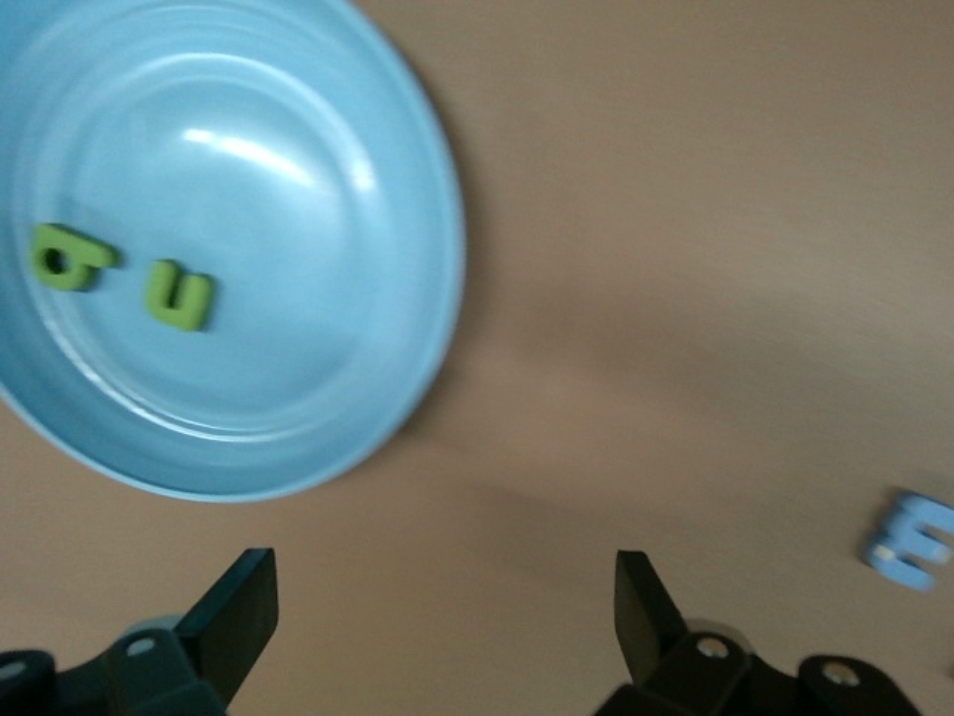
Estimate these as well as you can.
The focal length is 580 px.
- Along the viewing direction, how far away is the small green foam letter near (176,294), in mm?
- 230 mm.
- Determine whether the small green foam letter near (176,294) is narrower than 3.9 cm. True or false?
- True.
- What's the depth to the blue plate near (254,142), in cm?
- 21.6 cm.
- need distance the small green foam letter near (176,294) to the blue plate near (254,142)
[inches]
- 2.7 in.
